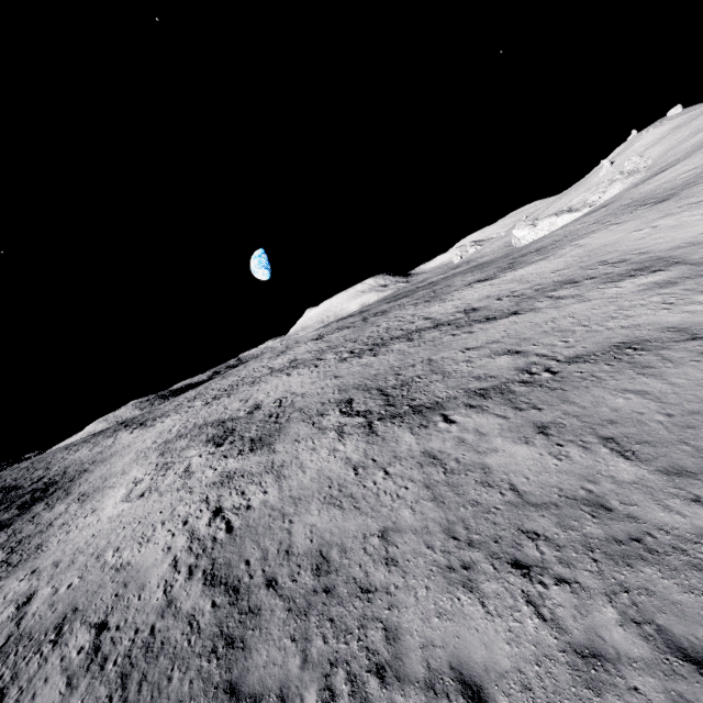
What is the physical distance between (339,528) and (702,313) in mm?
19471

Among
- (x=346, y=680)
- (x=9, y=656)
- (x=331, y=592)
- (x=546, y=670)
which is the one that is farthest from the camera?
(x=9, y=656)

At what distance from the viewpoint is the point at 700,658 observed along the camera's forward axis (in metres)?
6.25

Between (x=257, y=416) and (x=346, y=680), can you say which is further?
(x=257, y=416)

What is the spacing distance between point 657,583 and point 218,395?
54632mm

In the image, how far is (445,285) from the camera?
214 feet

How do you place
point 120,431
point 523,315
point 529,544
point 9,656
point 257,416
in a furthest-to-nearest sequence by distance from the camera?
point 120,431, point 257,416, point 523,315, point 9,656, point 529,544

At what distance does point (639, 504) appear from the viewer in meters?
9.34

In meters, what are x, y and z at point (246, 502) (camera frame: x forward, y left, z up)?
(17.08, 5.10, -7.34)

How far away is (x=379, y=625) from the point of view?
8.88m

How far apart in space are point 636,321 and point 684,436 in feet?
33.3

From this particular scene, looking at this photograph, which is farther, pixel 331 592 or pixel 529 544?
pixel 331 592

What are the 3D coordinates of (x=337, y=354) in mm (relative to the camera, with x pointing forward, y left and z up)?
(42906, 1676, -335)

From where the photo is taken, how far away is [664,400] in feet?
41.3

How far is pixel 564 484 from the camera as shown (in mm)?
10852

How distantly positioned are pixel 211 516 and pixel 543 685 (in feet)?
48.9

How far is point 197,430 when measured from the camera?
37844 mm

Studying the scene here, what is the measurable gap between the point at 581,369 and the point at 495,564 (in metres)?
11.2

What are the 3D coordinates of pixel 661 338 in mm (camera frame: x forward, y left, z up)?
(16234, -14332, 583)

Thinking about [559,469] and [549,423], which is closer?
[559,469]

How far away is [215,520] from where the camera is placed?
54.7ft

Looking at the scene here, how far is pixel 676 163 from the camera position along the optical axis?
5359cm

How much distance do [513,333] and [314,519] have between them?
1808 cm
